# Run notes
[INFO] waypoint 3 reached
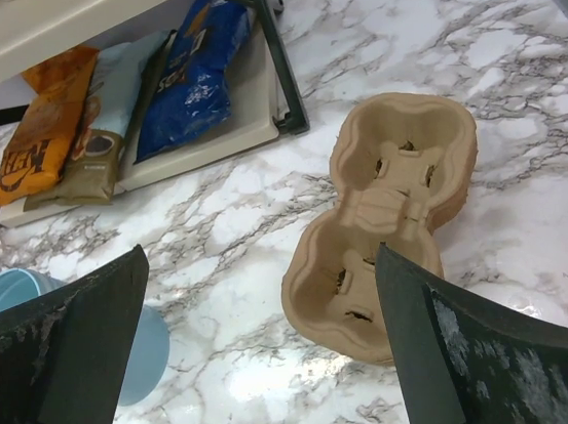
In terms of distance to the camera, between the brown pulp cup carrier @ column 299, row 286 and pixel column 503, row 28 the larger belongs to pixel column 503, row 28.
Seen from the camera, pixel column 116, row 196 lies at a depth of 21.8in.
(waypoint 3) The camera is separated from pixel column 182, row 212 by 19.5in.
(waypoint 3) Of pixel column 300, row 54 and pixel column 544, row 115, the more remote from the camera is pixel column 300, row 54.
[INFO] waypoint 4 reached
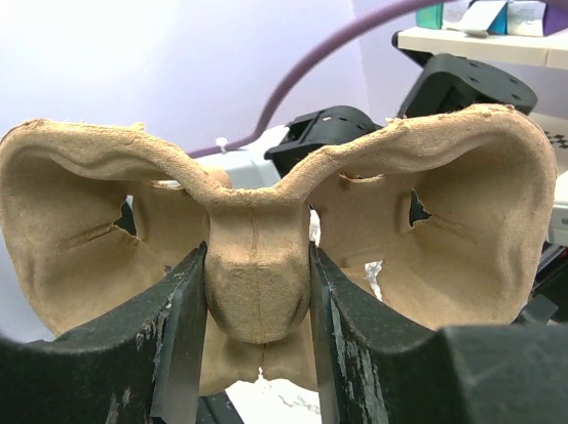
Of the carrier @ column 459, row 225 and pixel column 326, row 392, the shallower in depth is pixel column 326, row 392.
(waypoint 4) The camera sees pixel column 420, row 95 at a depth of 10.0in.
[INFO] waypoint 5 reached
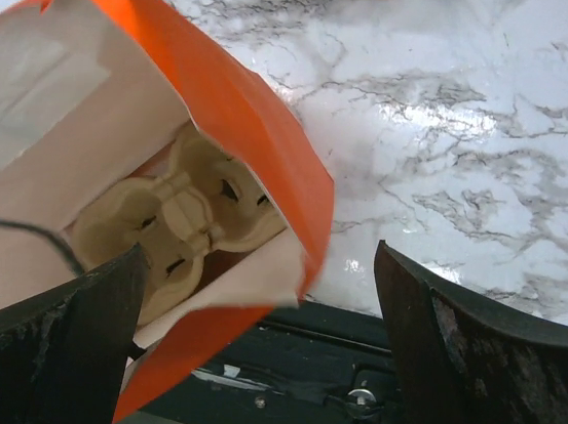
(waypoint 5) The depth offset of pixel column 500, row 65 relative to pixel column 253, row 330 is -2.4in.
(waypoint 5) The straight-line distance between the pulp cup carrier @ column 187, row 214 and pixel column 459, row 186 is 9.1in.
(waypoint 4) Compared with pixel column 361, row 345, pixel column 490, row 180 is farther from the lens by 3.1in.
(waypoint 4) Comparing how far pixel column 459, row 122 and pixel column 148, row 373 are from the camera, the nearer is pixel column 148, row 373.
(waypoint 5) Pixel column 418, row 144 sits 13.7in from the camera.
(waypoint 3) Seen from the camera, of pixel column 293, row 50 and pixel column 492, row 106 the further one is pixel column 293, row 50.
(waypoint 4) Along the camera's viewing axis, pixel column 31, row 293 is 5.8in out.
